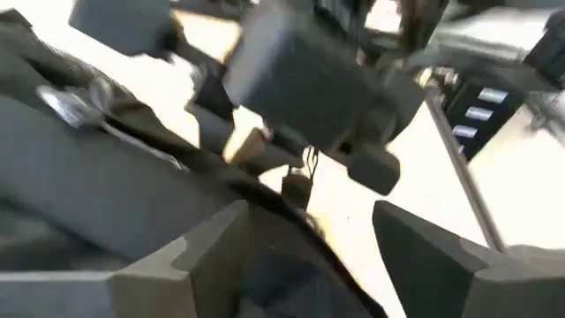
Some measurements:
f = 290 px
- Can you tell how far the spot at 392,230 is from the camera? Use millimetres. Number only.
= 88
- Camera-to-spot at 464,113 range? Use millimetres. Number only.
= 550
- From this vantage point, how far off is the spot at 365,242? Use millimetres. Number only.
= 217
- Compare the depth of the spot at 86,277 and the spot at 290,147. Which is farther?
= spot at 290,147
- am i right that the spot at 216,248 is further from camera than the spot at 259,34
Write 1 for yes and 0 for no.
= 0
- What's the as-the-crow-flies distance from the spot at 365,242 to the spot at 392,230? Use millimetres. Number only.
= 138
- Measure the spot at 216,248 to the spot at 86,277, straight line. Use millimetres. Number only.
= 38
